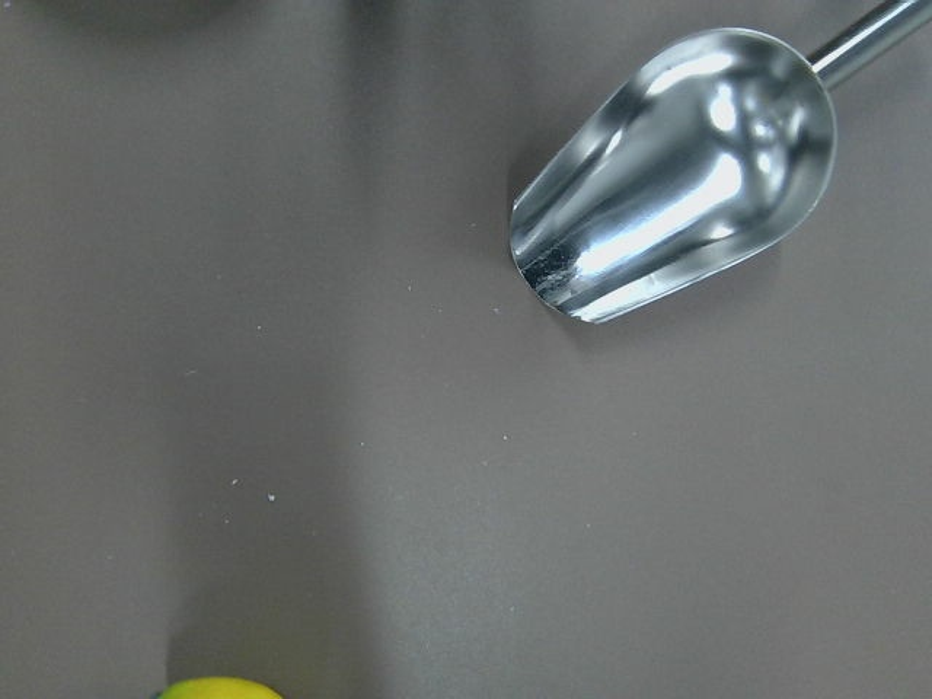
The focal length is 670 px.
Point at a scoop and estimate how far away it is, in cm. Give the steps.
Position in the image: (704, 160)
Edge pixels: (650, 63), (804, 217)
Span in pixels = √((804 - 650)² + (217 - 63)²) = 218 px
Actual span ≈ 9.8 cm
Distance = focal length × actual span / span in pixels = 670 × 9.8 / 218 = 30.1 cm
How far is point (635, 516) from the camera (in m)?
0.343
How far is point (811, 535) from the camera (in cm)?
34.9
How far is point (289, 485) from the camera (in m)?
0.333
